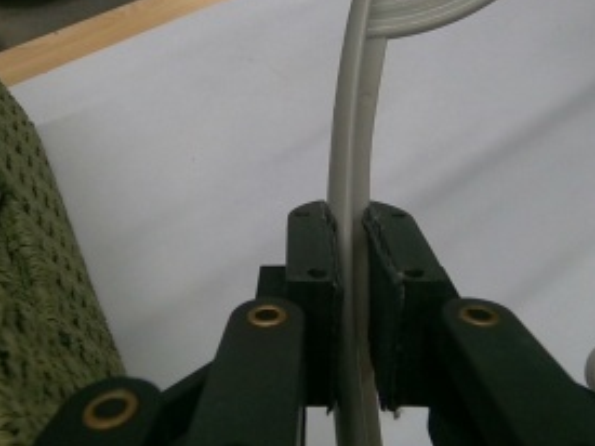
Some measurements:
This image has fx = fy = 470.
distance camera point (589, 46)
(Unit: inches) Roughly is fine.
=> About 14 in
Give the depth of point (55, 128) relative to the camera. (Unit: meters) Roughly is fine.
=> About 0.36 m
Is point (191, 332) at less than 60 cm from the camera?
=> Yes
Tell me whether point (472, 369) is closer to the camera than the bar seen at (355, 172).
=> Yes
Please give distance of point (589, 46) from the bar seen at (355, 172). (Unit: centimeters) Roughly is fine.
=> About 37 cm
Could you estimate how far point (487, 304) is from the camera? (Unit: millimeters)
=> About 74 mm
